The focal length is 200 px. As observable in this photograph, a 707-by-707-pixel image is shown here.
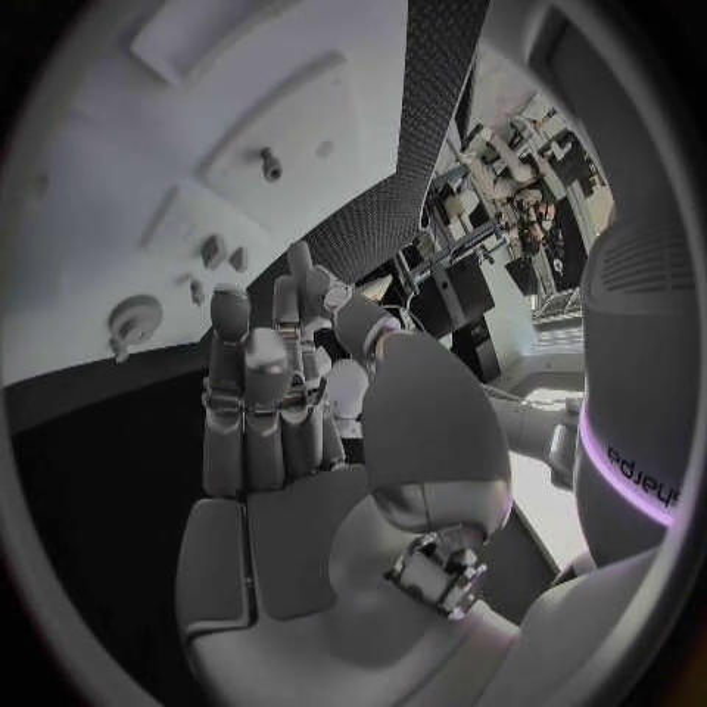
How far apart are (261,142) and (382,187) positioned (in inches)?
7.55

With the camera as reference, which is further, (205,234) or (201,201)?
(205,234)

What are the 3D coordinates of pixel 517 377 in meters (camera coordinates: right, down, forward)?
(2.742, 0.339, 2.479)

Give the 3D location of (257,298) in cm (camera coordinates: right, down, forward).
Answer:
(-16.2, -7.6, 32.4)

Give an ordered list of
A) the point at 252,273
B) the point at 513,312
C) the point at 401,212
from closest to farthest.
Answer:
the point at 252,273
the point at 401,212
the point at 513,312

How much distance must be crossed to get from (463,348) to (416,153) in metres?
3.113

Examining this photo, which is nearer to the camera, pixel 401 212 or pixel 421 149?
pixel 421 149

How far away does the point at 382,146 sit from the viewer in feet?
0.536

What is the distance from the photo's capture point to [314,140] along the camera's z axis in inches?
4.81

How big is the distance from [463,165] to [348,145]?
4.027ft

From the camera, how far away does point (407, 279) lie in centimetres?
110.3

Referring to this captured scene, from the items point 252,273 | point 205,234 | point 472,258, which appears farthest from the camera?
point 472,258

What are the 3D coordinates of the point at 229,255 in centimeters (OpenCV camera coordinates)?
(-12.9, -8.4, 18.1)

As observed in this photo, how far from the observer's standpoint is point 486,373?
9.073ft

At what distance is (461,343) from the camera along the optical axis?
9.134 feet

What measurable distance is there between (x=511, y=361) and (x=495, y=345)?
1.334 feet

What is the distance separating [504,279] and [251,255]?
3399mm

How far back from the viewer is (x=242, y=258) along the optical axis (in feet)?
0.583

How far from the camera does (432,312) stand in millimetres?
1157

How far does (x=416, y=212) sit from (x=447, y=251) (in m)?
0.775

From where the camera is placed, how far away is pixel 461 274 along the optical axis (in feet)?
3.441

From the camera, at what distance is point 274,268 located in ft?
0.921

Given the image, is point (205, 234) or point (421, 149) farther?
point (421, 149)
